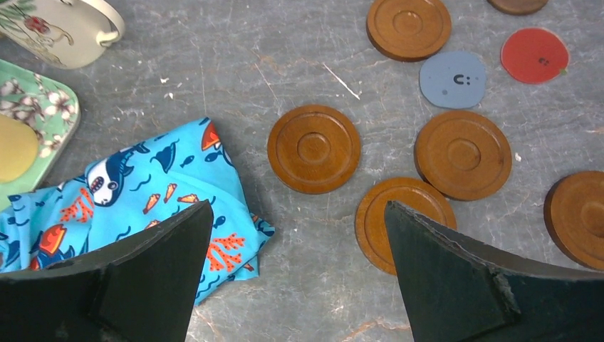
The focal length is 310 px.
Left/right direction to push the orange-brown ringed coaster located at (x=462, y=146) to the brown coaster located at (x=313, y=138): left.
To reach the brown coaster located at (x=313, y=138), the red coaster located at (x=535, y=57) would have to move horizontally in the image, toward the left.
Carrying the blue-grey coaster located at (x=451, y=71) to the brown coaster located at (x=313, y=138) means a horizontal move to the left in the frame.
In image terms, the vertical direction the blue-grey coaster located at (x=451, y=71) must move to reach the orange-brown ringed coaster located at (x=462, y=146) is down.
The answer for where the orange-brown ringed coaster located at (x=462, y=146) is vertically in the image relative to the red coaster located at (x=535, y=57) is down.
